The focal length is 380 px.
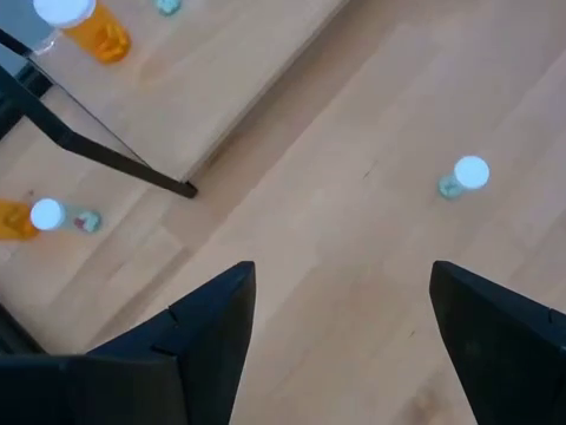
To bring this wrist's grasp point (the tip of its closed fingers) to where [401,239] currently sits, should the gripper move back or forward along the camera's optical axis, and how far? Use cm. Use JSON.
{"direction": "forward", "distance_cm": 24.3}

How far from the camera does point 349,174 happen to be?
366 millimetres

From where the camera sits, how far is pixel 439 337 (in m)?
0.34

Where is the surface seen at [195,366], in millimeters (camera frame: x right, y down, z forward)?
(-15, 27, 67)

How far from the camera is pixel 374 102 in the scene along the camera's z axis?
1.220 ft

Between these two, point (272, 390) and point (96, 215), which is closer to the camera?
point (272, 390)

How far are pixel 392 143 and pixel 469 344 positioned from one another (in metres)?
0.31

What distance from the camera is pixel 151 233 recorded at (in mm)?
384

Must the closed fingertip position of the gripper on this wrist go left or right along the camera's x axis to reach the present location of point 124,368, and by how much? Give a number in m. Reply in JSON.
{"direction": "left", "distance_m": 0.036}

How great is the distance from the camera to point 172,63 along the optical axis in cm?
35.6

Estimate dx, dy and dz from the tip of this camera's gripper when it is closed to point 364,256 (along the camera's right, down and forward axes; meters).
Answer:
(0.060, 0.021, 0.245)

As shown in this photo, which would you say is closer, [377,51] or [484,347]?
[484,347]

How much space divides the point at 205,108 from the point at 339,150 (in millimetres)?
130

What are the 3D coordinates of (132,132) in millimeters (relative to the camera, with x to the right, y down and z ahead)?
(-135, -72, 352)

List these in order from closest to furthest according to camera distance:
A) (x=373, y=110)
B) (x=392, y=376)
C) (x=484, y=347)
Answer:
(x=484, y=347) → (x=392, y=376) → (x=373, y=110)

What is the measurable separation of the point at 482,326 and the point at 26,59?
0.45 metres

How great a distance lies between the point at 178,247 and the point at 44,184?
0.16 meters

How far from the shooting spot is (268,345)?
35.5cm

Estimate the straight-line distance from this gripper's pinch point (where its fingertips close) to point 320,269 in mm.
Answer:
252

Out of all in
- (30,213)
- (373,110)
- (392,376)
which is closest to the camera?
(392,376)

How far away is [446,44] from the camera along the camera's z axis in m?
0.37

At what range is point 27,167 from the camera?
0.41 meters

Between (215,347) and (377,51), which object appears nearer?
(215,347)

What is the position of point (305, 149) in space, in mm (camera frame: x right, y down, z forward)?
(23, -62, 375)

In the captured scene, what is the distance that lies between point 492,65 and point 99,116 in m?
0.38

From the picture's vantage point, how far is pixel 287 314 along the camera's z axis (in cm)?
35.6

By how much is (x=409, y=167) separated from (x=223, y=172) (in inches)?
7.15
